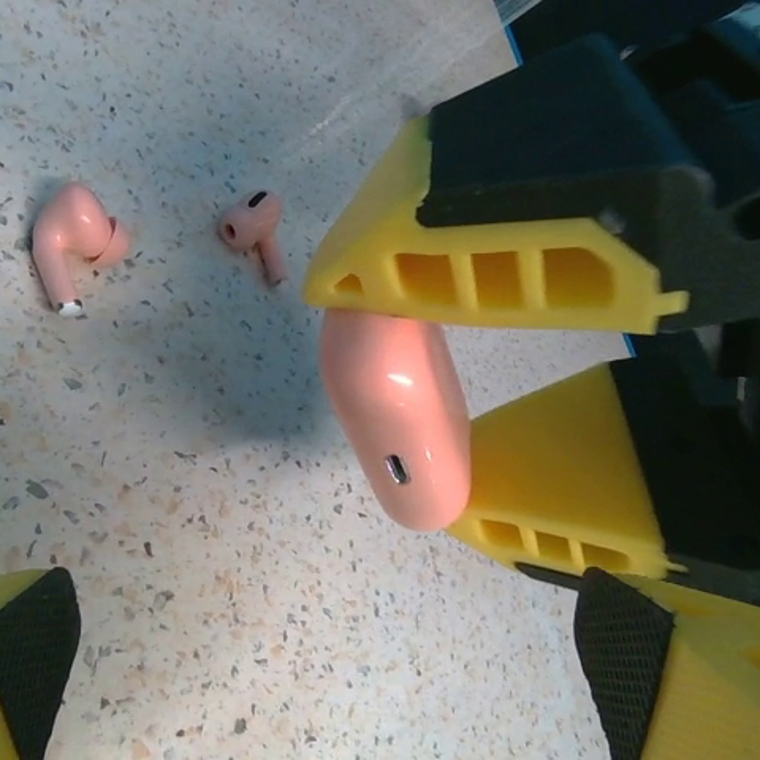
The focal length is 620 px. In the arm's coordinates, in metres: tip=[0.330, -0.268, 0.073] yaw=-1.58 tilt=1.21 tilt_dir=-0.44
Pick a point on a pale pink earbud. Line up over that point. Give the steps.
Pale pink earbud: at (73, 222)
Going straight down, the gripper lands at: (106, 641)
Offset right in the image ≈ -0.036 m
Offset up in the image ≈ 0.086 m
Image right, in the arm's axes = (cos(yaw), sin(yaw)) = (cos(-1.58), sin(-1.58)) = (-0.009, -1.000)
Image up, in the arm's axes = (-sin(yaw), cos(yaw)) = (1.000, -0.009)
Move = offset right × image right + offset up × image up = -0.036 × (-0.009, -1.000) + 0.086 × (1.000, -0.009) = (0.086, 0.035) m
Target = tip + move = (0.330, -0.268) + (0.086, 0.035) = (0.416, -0.233) m
Distance to move = √(0.086² + 0.035²) = 0.093 m
Already lined up (within 0.02 m)? 0.093 ≥ 0.02, so no
